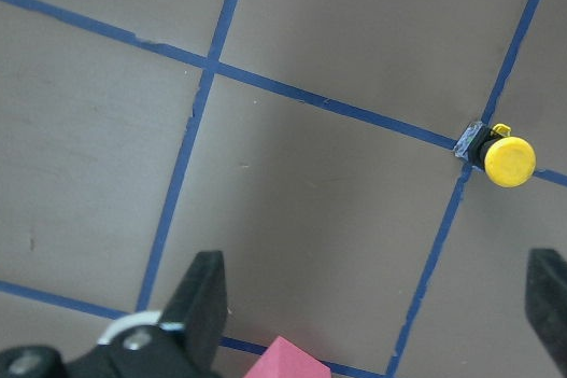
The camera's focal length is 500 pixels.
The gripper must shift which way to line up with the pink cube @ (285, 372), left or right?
left
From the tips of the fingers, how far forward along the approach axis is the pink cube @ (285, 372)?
about 0.223 m
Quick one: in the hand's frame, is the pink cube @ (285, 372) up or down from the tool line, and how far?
down by 0.207 m
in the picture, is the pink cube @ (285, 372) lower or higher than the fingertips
lower
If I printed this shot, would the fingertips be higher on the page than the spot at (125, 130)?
no
